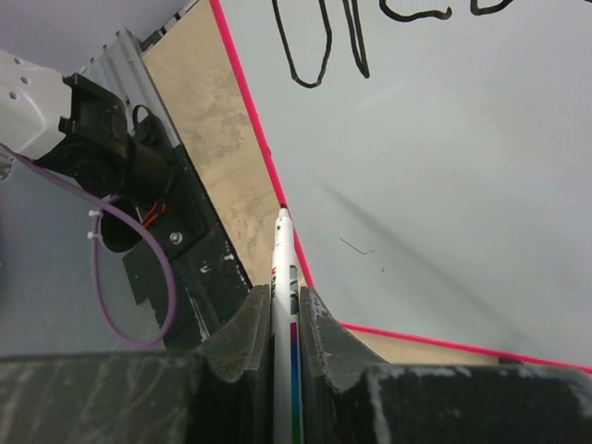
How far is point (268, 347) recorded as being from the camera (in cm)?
8.9

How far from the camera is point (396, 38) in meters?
0.172

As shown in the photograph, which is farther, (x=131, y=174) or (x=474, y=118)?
(x=131, y=174)

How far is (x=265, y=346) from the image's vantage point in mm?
87

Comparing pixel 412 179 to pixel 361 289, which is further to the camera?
pixel 361 289

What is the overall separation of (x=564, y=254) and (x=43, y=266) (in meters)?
0.577

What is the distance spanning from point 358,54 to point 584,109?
9.4 centimetres

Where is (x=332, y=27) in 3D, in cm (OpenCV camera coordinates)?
(1.6, -8.7, 17.9)

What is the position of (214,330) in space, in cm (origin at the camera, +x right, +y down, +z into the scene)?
(-7.9, 10.5, 38.3)

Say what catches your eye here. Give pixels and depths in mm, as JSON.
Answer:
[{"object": "written letters", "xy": [328, 36], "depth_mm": 182}, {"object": "marker", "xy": [282, 268], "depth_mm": 140}]

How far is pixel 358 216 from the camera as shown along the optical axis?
0.240m

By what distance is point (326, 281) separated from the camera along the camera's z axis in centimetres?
28.9

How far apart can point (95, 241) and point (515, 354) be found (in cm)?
45.9

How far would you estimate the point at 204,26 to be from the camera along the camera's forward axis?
20.95 inches

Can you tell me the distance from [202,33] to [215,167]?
0.207 meters

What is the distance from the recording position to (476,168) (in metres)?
0.192

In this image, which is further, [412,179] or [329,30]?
[412,179]

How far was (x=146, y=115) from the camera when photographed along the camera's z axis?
514 mm
